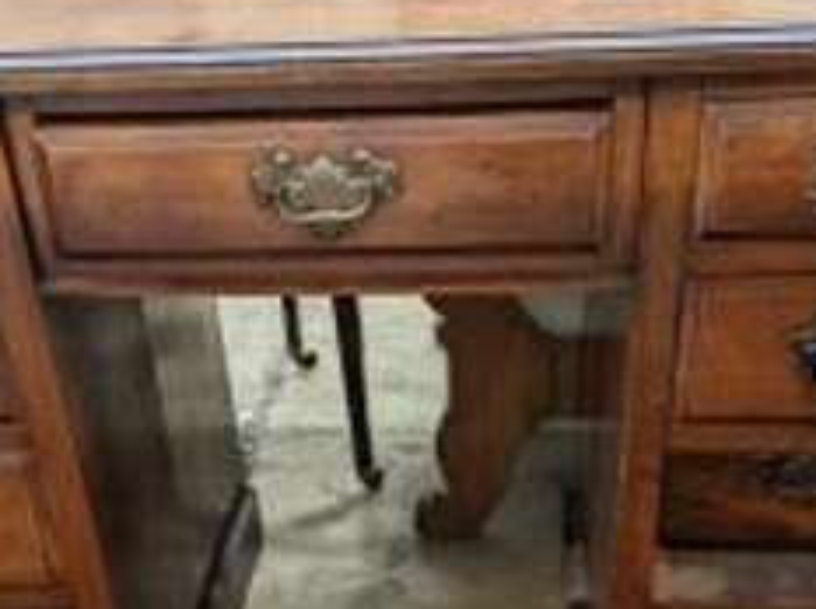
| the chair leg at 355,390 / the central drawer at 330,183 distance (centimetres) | 84.4 |
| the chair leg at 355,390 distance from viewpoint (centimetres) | 203.8 |
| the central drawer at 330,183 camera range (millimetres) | 1200 |
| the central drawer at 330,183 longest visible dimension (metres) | 0.454 |
